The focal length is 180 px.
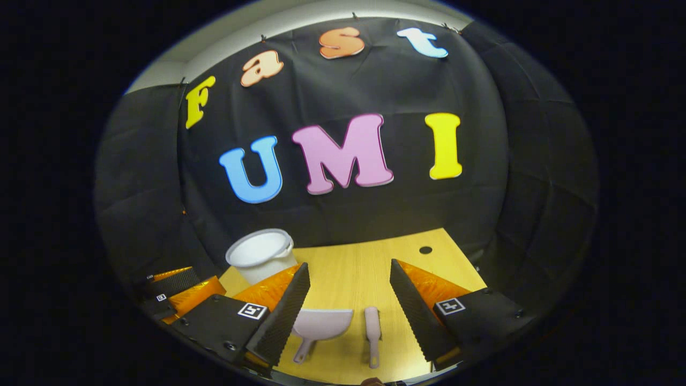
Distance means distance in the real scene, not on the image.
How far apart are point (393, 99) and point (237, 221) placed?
0.704 meters

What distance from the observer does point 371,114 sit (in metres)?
0.393

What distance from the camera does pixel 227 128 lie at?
0.434 metres

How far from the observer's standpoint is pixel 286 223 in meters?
0.558

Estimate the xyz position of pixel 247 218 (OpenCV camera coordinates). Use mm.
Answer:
(-357, 89, 560)

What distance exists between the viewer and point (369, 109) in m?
0.387

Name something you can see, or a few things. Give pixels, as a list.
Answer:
- dustpan [321,325]
- bin [261,257]

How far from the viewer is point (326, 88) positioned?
364 millimetres

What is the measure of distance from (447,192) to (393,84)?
0.395 m

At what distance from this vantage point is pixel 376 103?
1.239ft

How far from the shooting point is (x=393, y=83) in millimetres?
342

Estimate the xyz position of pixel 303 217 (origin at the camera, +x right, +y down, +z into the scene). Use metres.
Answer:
(-0.136, 0.075, 0.552)

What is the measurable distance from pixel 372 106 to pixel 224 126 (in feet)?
1.581

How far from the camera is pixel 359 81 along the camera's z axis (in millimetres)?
348
